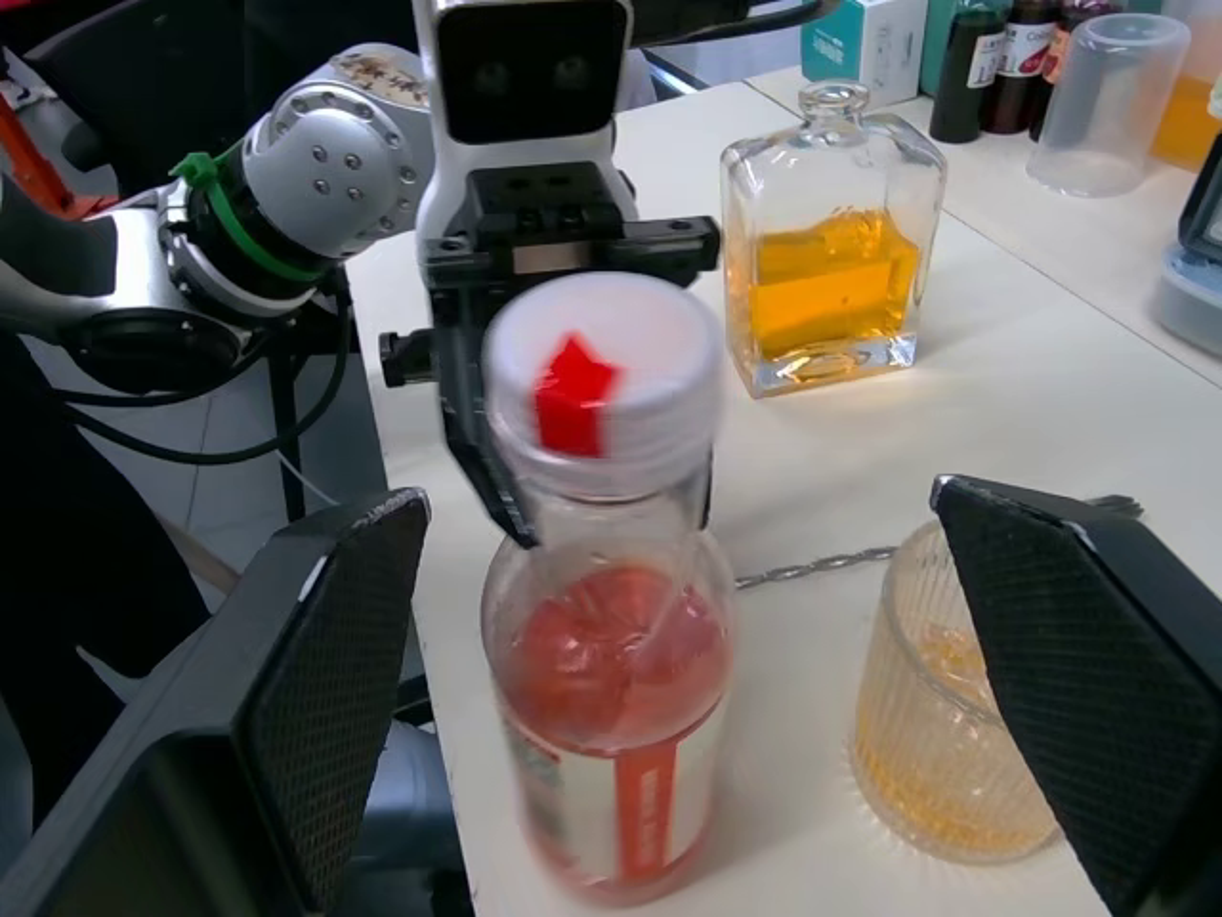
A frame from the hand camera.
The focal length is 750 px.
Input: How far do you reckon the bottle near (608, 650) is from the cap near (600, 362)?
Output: roughly 0.075 m
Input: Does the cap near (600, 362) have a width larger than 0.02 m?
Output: Yes.
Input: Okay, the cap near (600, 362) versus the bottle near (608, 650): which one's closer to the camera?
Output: The cap is closer.
